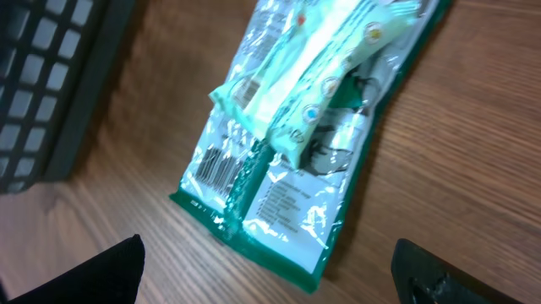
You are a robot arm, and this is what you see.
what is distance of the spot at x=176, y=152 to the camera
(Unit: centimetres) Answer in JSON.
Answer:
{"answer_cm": 26.4}
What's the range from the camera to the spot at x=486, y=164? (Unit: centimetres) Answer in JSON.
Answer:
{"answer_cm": 15.4}
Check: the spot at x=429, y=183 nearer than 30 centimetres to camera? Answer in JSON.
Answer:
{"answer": true}
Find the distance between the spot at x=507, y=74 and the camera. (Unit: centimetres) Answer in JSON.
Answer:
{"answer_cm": 15.4}
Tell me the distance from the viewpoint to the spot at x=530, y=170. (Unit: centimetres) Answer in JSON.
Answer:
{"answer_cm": 14.5}
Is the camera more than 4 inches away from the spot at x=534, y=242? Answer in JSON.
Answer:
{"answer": true}
